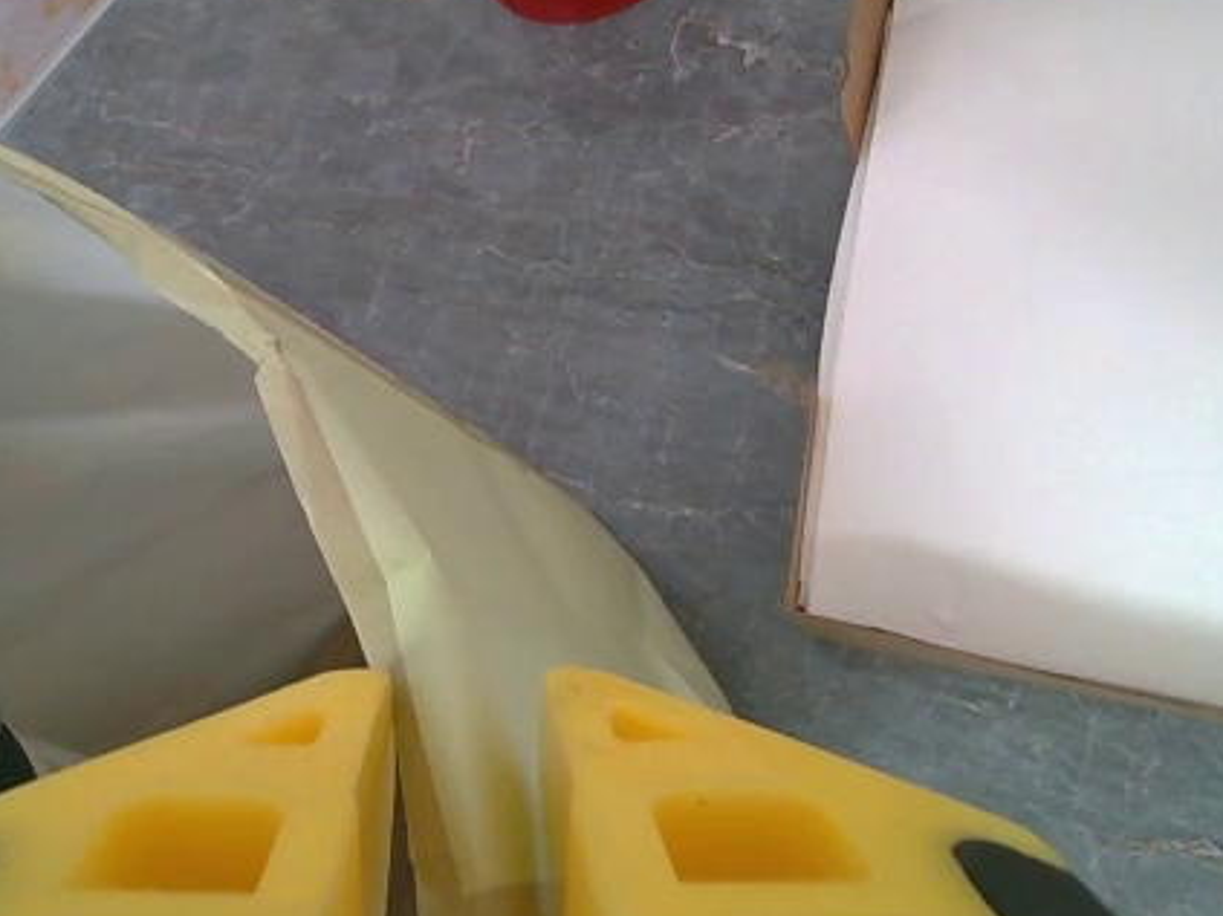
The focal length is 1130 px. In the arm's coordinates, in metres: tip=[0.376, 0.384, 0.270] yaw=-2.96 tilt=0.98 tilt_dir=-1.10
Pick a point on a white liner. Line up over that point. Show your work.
White liner: at (1149, 330)
Going straight down, the gripper lands at: (470, 718)
Offset right in the image ~ 0.098 m
Offset up in the image ~ 0.110 m
Image right, in the arm's axes = (cos(yaw), sin(yaw)) = (cos(-2.96), sin(-2.96)) = (-0.984, -0.181)
Image up, in the arm's axes = (-sin(yaw), cos(yaw)) = (0.181, -0.984)
Move = offset right * image right + offset up * image up = 0.098 * (-0.984, -0.181) + 0.110 * (0.181, -0.984) = (-0.077, -0.126) m
New position = tip + move = (0.376, 0.384) + (-0.077, -0.126) = (0.299, 0.258) m
Length of the move = sqrt((-0.077)**2 + (-0.126)**2) = 0.148 m
Lined up before the move (within 0.02 m)? 0.148 >= 0.02, so no
